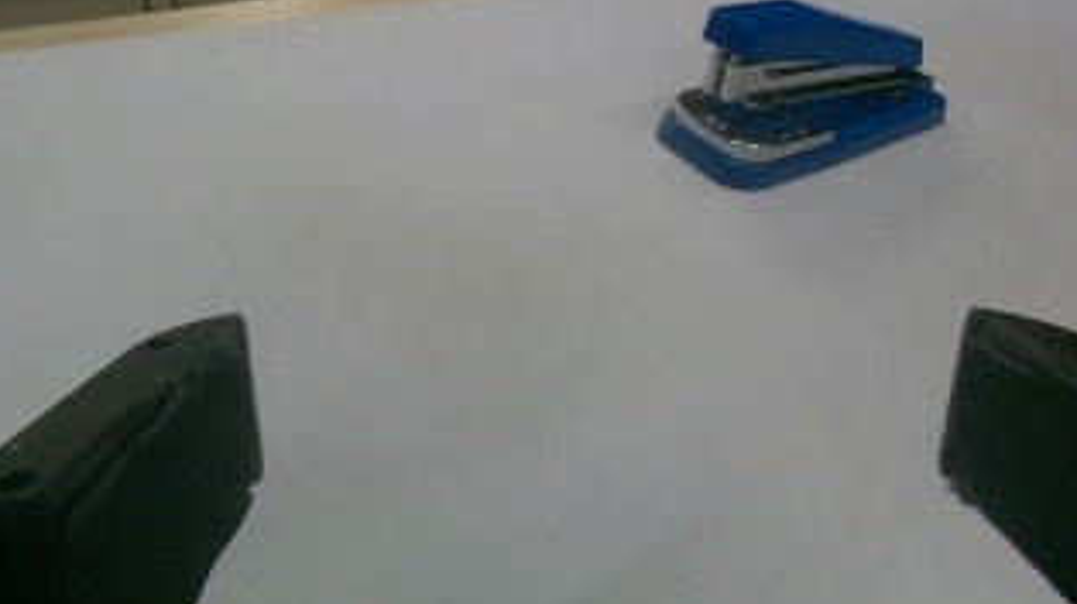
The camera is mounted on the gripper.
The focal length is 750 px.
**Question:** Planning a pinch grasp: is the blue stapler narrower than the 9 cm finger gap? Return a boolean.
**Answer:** true

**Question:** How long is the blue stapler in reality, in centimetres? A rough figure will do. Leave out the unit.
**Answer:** 12

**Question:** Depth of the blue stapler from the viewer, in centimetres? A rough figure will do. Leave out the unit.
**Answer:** 30

